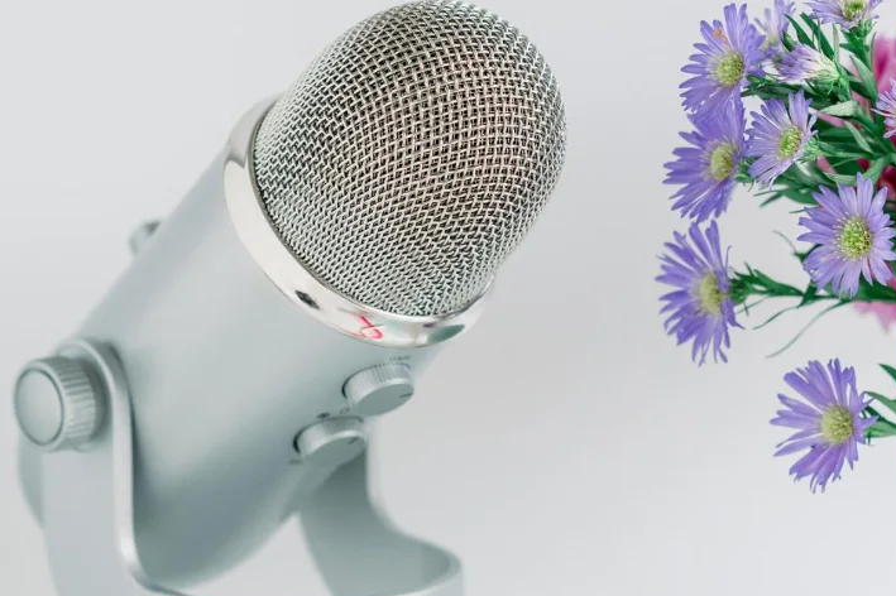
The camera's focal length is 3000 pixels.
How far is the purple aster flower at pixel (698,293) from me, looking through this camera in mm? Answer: The camera is separated from the purple aster flower at pixel (698,293) by 781 millimetres.
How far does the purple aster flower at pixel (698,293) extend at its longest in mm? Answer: The longest side of the purple aster flower at pixel (698,293) is approximately 35 millimetres.
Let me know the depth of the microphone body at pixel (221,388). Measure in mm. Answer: The microphone body at pixel (221,388) sits 762 millimetres from the camera.
